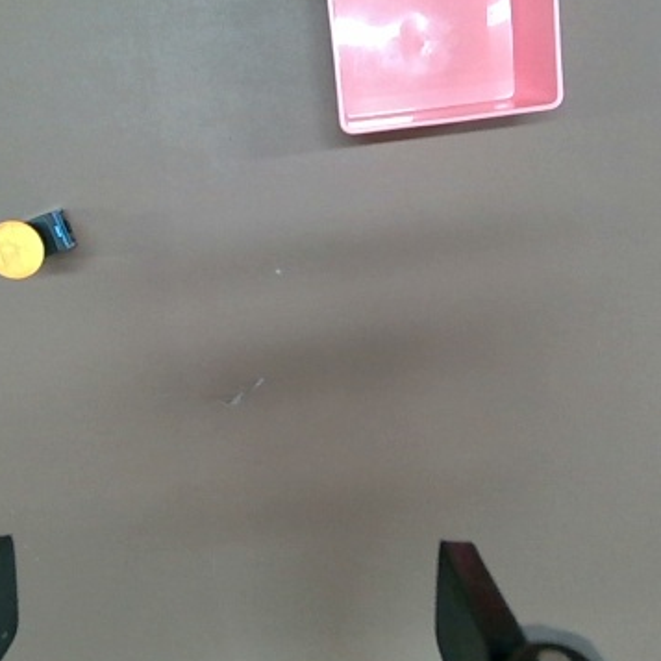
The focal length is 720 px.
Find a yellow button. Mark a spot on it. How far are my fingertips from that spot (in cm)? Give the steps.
Where the fingertips would meet: pixel (233, 560), depth: about 16.4 cm
Yellow button: pixel (13, 249), depth: about 46.9 cm
Ahead = object depth - fingertip depth = 46.9 - 16.4 = 30.5 cm
Right of the fingertips: about -16.4 cm
Down from the fingertips: about -9.3 cm
Total distance = sqrt(ahead^2 + right^2 + down^2) = sqrt(30.5^2 + (-16.4)^2 + (-9.3)^2) = 35.9 cm
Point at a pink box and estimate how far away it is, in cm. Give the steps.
Location: (443, 26)
Edge pixels: (334, 44), (558, 18)
Size in the image = sqrt((558 - 334)^2 + (44 - 18)^2) = 226 px
Physical size: about 15.1 cm
Distance from the camera = focal length * physical size / size in the image = 720 * 15.1 / 226 = 48.1 cm
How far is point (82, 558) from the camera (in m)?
0.607
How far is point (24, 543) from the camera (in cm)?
60.4
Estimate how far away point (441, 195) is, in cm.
54.0
